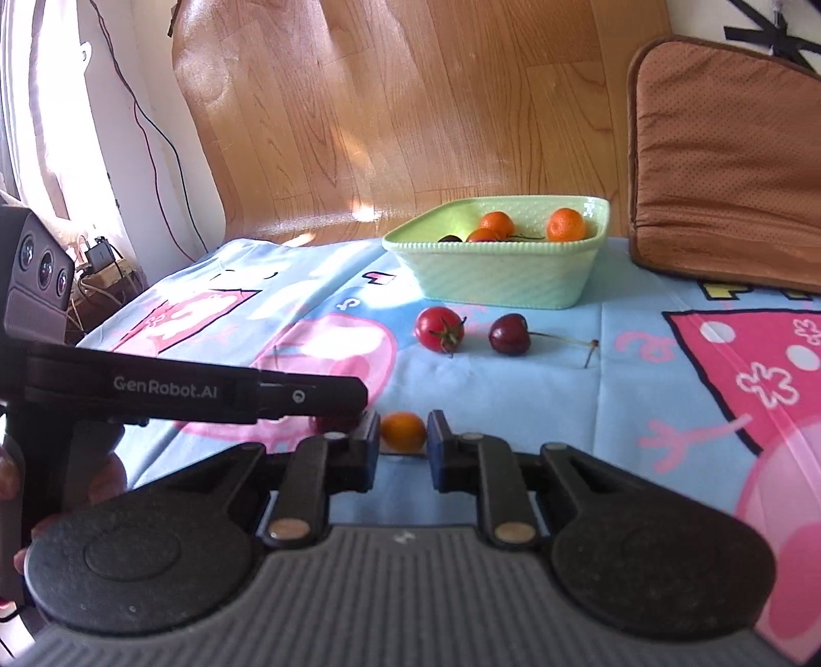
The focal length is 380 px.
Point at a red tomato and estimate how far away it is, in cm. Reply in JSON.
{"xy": [440, 330], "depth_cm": 22.7}
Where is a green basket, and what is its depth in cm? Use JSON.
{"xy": [514, 274], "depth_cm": 24.8}
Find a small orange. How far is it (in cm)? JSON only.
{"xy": [565, 226], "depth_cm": 32.2}
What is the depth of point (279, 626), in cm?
3.5
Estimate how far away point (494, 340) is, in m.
0.221
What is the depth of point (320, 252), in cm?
50.5
